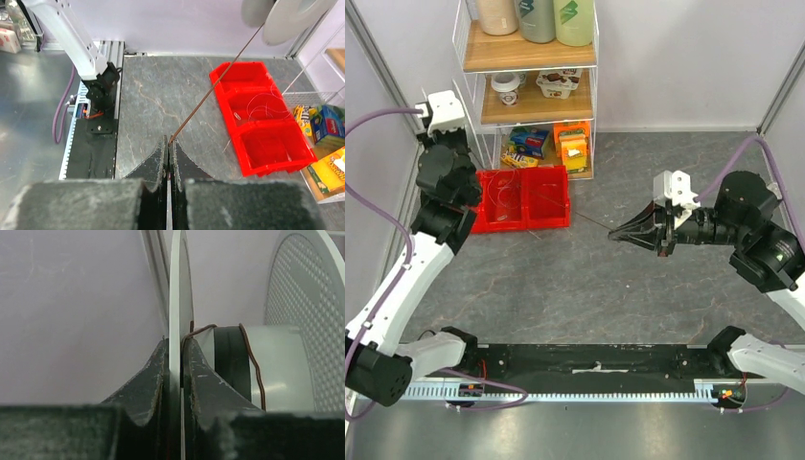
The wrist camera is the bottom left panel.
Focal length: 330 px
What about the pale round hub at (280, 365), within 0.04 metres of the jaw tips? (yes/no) No
